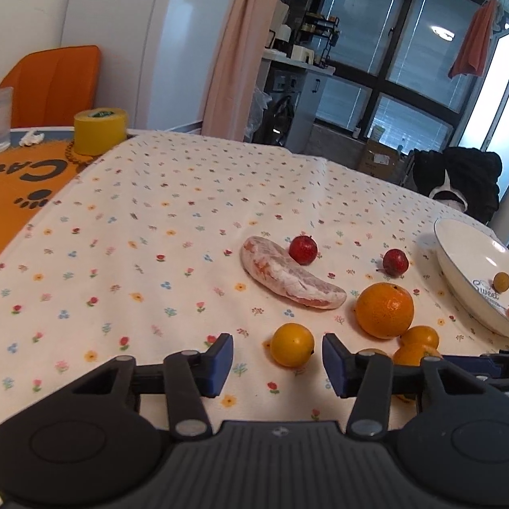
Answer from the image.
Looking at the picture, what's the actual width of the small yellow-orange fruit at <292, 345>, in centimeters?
I'd put it at 2.5 centimeters.
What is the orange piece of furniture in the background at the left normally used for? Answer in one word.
Sitting
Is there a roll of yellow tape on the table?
Yes, there is a roll of yellow tape on the table.
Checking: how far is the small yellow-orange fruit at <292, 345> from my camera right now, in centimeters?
16.5 centimeters, roughly.
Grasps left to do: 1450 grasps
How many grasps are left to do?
1450 grasps
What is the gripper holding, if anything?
Nothing, it's not holding anything
